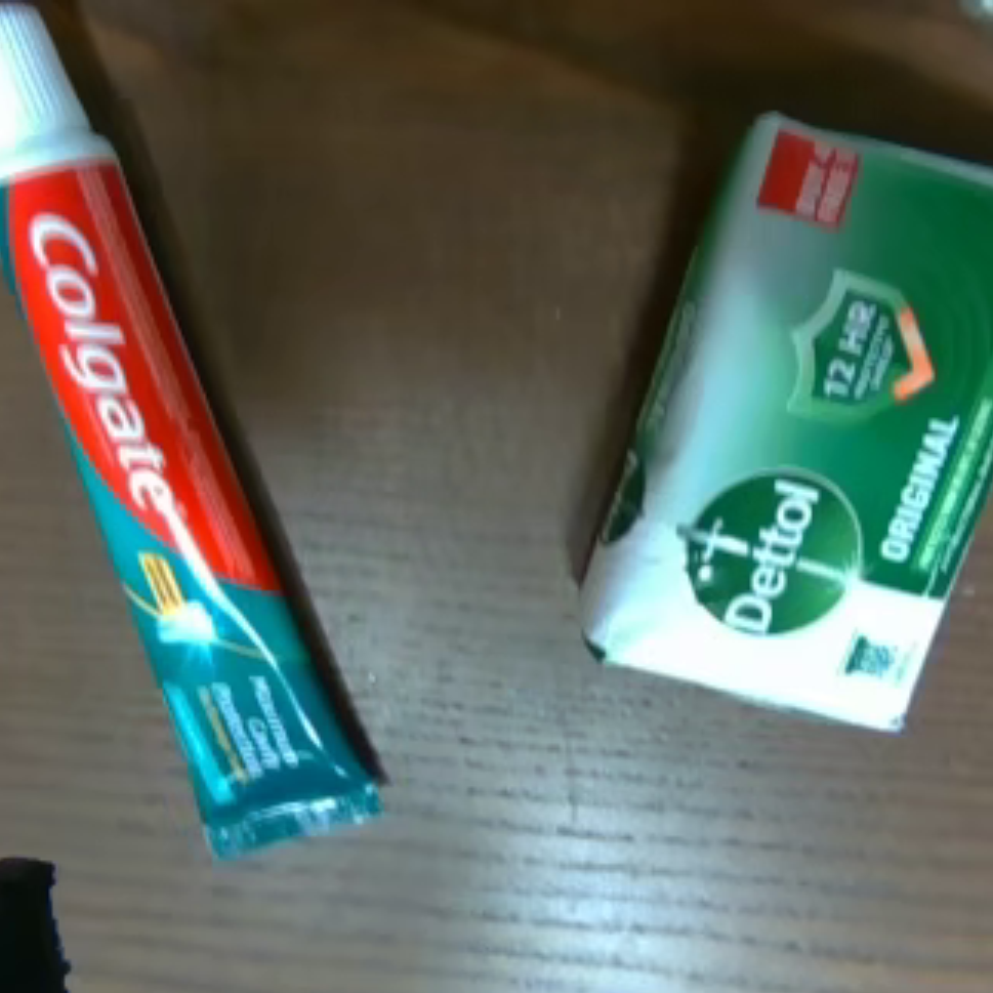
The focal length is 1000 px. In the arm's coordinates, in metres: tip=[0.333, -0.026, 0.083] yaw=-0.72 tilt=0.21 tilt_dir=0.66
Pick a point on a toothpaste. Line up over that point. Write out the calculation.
Toothpaste: at (152, 462)
Spot straight below the gripper: (491, 614)
Offset right in the picture: about -0.054 m
Offset up in the picture: about 0.031 m
Picture right, in the arm's axes = (cos(yaw), sin(yaw)) = (cos(-0.72), sin(-0.72)) = (0.752, -0.659)
Picture up, in the arm's axes = (-sin(yaw), cos(yaw)) = (0.659, 0.752)
Move = offset right * picture right + offset up * picture up = -0.054 * (0.752, -0.659) + 0.031 * (0.659, 0.752) = (-0.020, 0.059) m
Goal = tip + move = (0.333, -0.026) + (-0.020, 0.059) = (0.313, 0.033) m
Length of the move = sqrt((-0.020)^2 + 0.059^2) = 0.062 m
Already lined up (within 0.02 m)? 0.062 >= 0.02, so no
